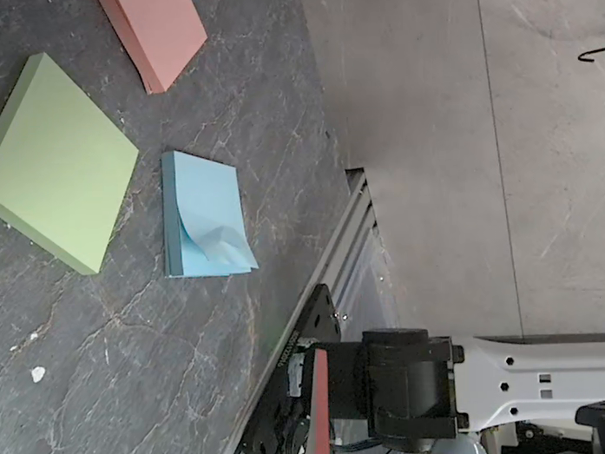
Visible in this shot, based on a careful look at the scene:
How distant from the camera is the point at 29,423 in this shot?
10.92 inches

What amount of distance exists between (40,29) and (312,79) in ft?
1.241

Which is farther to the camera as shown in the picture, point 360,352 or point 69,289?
point 360,352

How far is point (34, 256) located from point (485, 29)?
537 millimetres

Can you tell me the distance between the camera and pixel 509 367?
1.396ft

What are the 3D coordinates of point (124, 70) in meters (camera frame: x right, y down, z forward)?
(-0.107, -0.089, 0.357)

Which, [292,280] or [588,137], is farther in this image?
[588,137]

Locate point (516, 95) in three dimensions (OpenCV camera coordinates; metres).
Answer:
(0.250, -0.143, 0.668)

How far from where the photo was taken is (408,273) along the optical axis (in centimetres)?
84.1

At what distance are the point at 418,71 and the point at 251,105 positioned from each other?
0.274 metres

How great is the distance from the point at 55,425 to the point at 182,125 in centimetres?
20.0

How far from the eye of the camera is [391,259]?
839 millimetres

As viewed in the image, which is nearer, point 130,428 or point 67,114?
point 67,114

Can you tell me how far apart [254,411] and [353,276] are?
26.7cm

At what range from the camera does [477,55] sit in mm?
661

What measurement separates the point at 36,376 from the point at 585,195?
635 millimetres

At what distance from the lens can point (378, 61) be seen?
0.704m

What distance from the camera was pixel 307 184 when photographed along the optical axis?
1.992 ft

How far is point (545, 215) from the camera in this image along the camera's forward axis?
0.728 meters

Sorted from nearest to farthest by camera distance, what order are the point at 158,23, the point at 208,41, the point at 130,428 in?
1. the point at 130,428
2. the point at 158,23
3. the point at 208,41

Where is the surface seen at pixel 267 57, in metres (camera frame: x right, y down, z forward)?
(-0.031, -0.148, 0.544)

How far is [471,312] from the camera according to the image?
2.743 ft

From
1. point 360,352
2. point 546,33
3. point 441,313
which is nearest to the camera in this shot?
point 360,352
